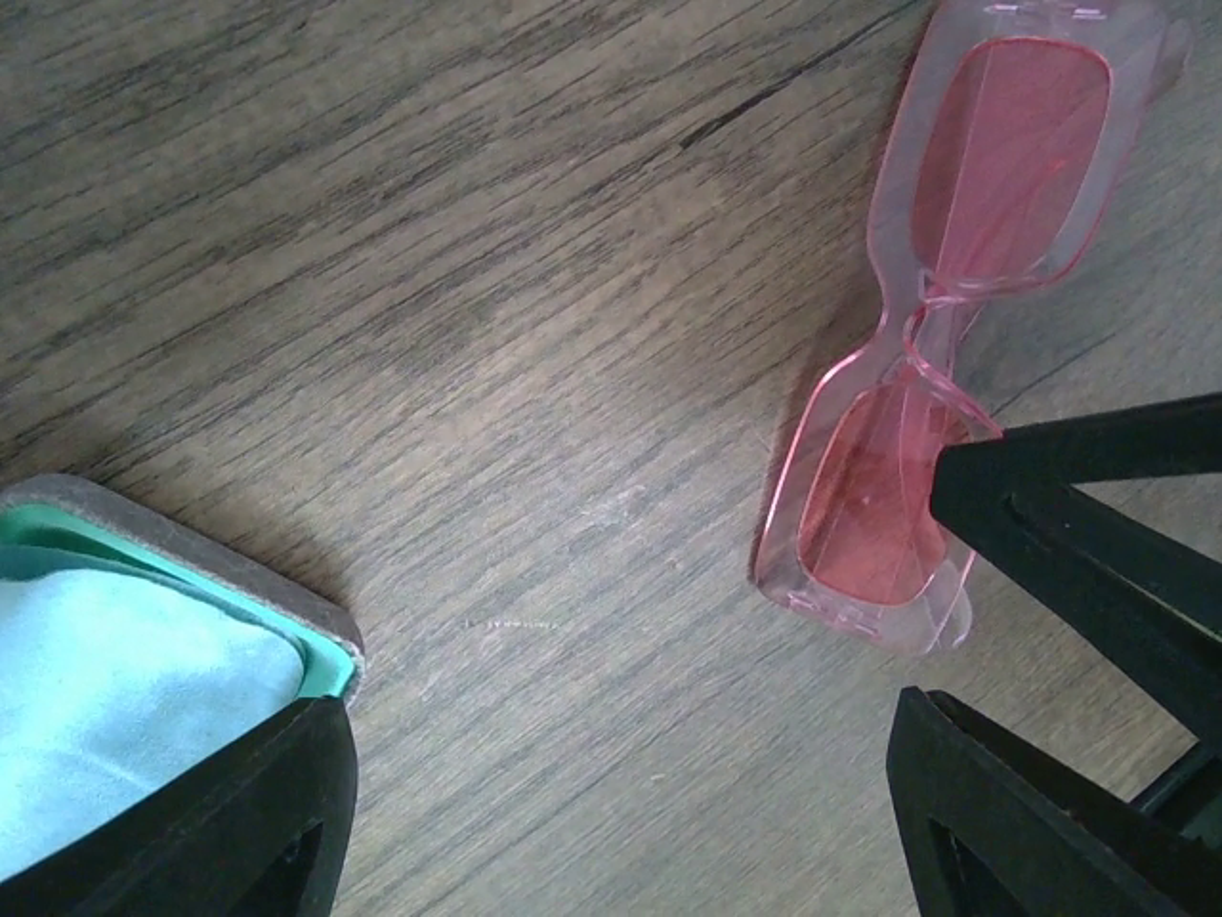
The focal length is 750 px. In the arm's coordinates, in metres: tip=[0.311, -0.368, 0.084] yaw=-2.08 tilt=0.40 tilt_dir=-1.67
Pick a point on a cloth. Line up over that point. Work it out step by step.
Cloth: at (128, 679)
Where the gripper would land: (497, 538)
Offset right in the image ≈ -0.071 m
Offset up in the image ≈ -0.016 m
Image right, in the arm's axes = (cos(yaw), sin(yaw)) = (cos(-2.08), sin(-2.08)) = (-0.487, -0.873)
Image up, in the arm's axes = (-sin(yaw), cos(yaw)) = (0.873, -0.487)
Move = offset right × image right + offset up × image up = -0.071 × (-0.487, -0.873) + (-0.016) × (0.873, -0.487) = (0.021, 0.070) m
Goal = tip + move = (0.311, -0.368) + (0.021, 0.070) = (0.332, -0.298) m
Distance to move = √(0.021² + 0.070²) = 0.073 m
Already lined up (within 0.02 m)? 0.073 ≥ 0.02, so no
